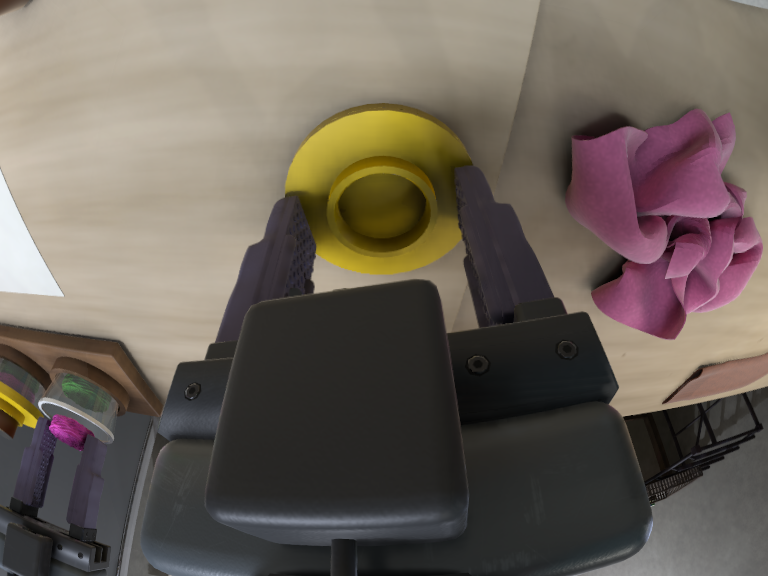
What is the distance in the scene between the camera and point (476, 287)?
12.6 cm

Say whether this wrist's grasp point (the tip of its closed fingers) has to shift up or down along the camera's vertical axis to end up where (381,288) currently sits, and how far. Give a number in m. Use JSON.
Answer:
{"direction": "down", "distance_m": 0.033}

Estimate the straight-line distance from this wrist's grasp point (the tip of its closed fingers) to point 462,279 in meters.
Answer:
0.070

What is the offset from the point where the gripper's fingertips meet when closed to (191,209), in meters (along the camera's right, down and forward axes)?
(-0.091, -0.005, 0.010)

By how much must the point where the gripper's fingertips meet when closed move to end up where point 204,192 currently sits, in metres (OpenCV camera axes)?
(-0.081, -0.011, 0.004)

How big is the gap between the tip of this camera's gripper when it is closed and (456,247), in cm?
5.0

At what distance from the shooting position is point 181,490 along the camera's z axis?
58 millimetres

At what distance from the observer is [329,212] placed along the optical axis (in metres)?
0.149

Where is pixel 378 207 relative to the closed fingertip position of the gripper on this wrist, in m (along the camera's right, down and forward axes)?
(-0.001, -0.001, 0.004)

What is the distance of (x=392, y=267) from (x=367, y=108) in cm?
7.8

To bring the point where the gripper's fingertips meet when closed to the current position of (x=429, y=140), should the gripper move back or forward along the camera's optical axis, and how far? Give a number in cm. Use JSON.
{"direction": "back", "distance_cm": 1.8}

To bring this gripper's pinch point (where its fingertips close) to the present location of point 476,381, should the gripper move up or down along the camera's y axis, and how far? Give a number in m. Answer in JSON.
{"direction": "down", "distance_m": 0.050}

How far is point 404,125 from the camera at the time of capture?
0.132 metres

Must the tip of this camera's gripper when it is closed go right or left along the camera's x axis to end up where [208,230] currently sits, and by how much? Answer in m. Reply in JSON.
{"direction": "left", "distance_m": 0.085}

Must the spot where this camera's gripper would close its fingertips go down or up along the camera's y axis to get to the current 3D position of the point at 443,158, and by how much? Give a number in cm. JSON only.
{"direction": "up", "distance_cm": 1.8}

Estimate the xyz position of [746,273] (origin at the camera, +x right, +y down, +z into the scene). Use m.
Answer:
(0.238, -0.010, 0.171)

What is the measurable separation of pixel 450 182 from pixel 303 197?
61mm

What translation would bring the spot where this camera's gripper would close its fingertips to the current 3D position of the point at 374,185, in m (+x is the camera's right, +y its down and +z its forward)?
(-0.002, -0.009, -0.004)

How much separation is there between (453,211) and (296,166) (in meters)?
0.068

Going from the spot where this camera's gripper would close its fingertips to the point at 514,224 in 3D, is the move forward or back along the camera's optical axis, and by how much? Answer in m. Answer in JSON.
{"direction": "back", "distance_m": 0.045}
